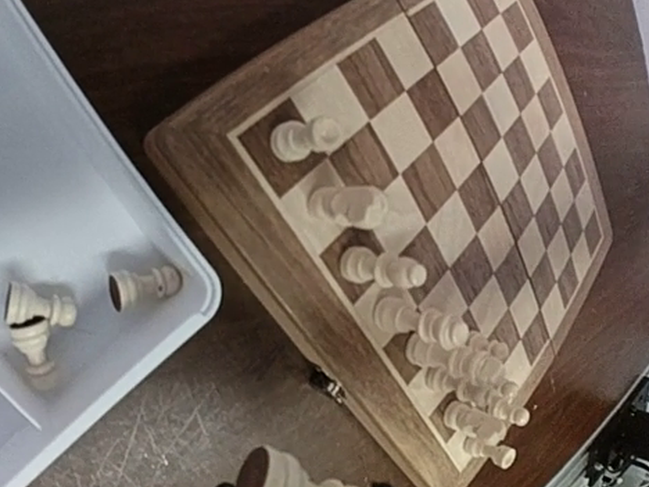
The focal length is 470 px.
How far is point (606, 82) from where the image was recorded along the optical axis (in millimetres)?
426

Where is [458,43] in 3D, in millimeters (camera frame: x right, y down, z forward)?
(77, -115, 245)

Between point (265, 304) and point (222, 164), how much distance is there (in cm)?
6.9

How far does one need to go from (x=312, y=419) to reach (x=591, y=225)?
0.929 ft

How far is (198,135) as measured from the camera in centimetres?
16.8

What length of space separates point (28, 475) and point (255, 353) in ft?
0.386

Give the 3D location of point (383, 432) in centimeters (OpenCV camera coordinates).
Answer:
(3.2, 10.0, 23.4)

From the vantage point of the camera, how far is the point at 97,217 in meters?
0.168

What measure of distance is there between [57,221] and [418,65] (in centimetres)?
18.5

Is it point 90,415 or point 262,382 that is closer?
point 90,415

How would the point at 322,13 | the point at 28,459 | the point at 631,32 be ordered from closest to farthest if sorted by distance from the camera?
the point at 28,459, the point at 322,13, the point at 631,32

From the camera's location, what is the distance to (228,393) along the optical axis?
0.207m

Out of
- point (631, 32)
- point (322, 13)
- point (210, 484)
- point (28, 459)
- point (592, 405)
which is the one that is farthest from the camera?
point (631, 32)

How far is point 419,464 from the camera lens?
0.251 metres

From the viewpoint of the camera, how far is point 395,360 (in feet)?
0.761

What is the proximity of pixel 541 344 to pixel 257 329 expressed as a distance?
0.219 meters

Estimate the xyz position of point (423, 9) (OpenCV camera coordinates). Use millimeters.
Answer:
(55, -127, 229)

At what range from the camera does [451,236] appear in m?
0.248

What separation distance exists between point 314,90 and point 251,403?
0.147m

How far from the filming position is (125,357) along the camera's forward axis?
0.497 feet

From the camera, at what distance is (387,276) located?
7.34 inches

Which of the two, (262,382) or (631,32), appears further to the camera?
(631,32)

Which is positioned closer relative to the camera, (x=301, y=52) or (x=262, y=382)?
(x=301, y=52)
